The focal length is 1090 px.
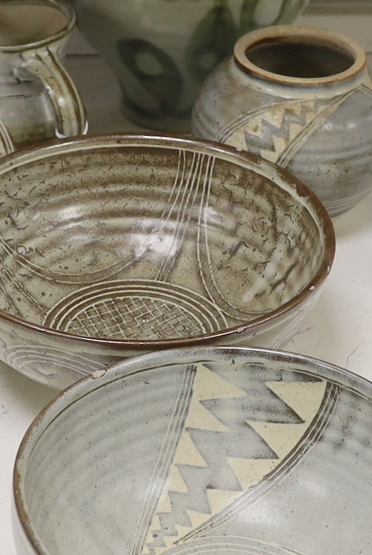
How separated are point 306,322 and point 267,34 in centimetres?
34

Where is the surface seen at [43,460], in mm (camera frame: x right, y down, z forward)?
(-99, 127, 761)

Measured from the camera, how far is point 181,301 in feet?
3.44

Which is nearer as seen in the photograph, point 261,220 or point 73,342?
point 73,342

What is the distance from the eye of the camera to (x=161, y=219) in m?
1.11

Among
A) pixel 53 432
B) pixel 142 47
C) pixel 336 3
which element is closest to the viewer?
pixel 53 432

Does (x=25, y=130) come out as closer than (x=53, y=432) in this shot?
No

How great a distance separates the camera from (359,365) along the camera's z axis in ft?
3.35

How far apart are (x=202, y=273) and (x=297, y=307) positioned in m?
0.22

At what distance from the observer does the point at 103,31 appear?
1.26 m

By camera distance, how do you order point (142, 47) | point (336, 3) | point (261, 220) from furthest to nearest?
point (336, 3) > point (142, 47) > point (261, 220)

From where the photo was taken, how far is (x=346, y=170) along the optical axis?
1134mm

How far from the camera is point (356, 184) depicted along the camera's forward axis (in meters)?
1.16

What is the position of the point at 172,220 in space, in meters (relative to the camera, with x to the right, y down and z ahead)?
(-0.01, -0.06, 1.11)

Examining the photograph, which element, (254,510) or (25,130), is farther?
(25,130)

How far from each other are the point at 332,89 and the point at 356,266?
0.19 meters

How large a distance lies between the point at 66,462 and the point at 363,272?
1.57ft

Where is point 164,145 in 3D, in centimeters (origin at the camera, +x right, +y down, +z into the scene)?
(-2, -13, 109)

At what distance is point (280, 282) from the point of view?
1009 millimetres

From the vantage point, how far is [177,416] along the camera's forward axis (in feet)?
2.77

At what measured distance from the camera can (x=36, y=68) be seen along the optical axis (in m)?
1.13

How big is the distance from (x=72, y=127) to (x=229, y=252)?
0.23 m

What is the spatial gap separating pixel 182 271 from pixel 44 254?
137 millimetres
